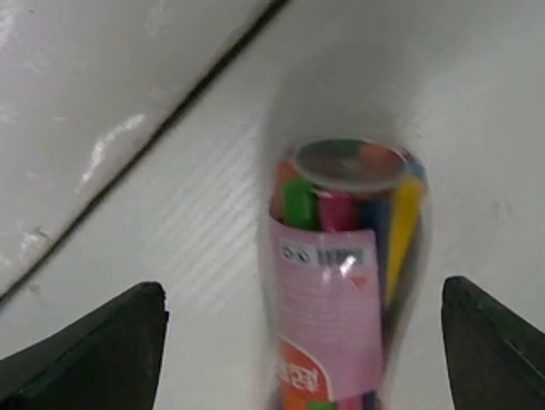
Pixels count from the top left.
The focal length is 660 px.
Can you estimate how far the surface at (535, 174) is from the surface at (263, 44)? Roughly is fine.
10 centimeters.
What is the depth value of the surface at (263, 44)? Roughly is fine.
19 centimeters.
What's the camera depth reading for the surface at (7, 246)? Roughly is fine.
22 centimeters.
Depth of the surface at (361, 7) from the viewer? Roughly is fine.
19 centimeters.
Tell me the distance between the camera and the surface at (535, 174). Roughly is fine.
21 centimeters.
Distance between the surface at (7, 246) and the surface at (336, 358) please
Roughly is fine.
11 centimeters.
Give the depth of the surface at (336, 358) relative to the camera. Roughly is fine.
19 centimeters.
